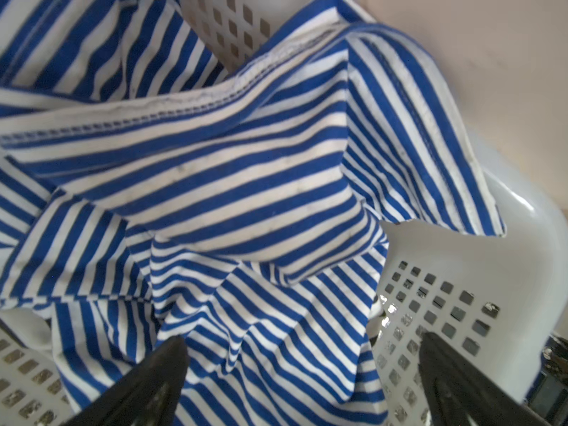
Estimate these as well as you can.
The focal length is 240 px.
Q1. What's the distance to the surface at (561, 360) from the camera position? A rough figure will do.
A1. 238 millimetres

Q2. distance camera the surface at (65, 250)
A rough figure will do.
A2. 132 millimetres

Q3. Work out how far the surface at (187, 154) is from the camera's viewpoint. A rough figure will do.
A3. 89 millimetres

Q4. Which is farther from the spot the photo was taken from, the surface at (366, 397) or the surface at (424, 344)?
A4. The surface at (366, 397)

